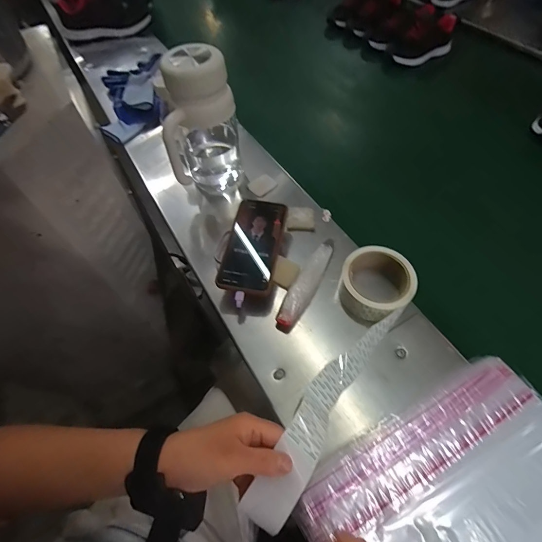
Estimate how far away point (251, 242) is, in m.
0.46
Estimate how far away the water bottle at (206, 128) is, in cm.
51.1
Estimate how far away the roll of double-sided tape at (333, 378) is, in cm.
36.9
